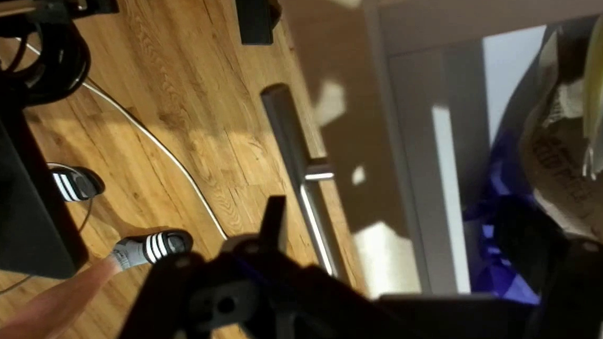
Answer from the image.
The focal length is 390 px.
1. What's the camera depth reading for the surface at (62, 58)? Use inches.
From the lens, the surface at (62, 58) is about 15.8 inches away.
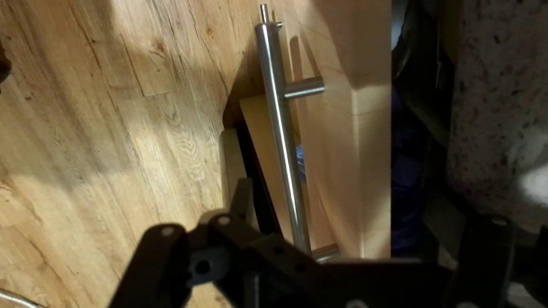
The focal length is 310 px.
2. What's the camera depth reading for the surface at (130, 222)? Use inches.
From the lens, the surface at (130, 222) is about 41.1 inches away.
